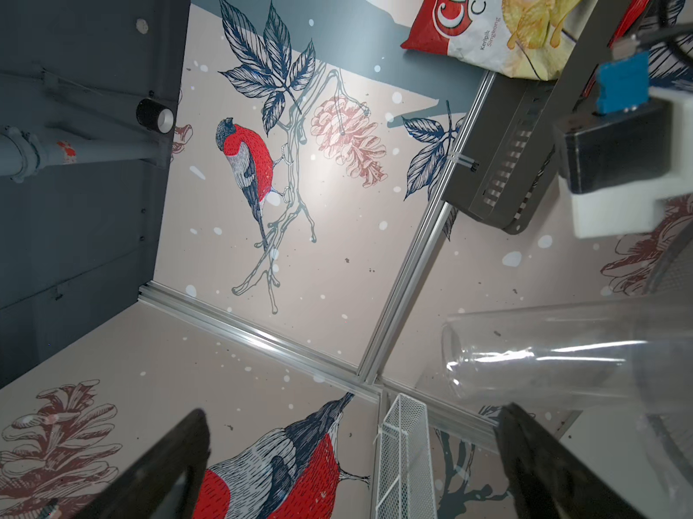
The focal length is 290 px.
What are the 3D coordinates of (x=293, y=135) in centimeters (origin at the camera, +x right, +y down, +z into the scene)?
(-9.9, -21.9, 54.8)

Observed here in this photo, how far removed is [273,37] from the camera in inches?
19.85

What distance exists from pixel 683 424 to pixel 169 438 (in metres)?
0.320

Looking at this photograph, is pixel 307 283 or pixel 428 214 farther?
pixel 307 283

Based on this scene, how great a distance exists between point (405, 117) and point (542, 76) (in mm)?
206

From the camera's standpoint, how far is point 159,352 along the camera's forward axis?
0.568m

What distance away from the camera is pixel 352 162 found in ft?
1.789

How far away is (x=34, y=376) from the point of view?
0.461m

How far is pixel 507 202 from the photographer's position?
0.361m

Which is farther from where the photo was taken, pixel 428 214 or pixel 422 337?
pixel 422 337

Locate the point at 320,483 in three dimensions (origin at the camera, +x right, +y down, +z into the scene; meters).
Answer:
(-0.041, 0.334, 0.471)

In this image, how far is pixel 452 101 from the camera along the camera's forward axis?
48.8 cm

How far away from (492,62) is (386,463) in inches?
23.28

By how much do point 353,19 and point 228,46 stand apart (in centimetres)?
22.8

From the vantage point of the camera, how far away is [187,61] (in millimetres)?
537

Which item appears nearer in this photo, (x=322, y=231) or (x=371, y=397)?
(x=322, y=231)

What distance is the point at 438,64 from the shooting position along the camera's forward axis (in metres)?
0.475
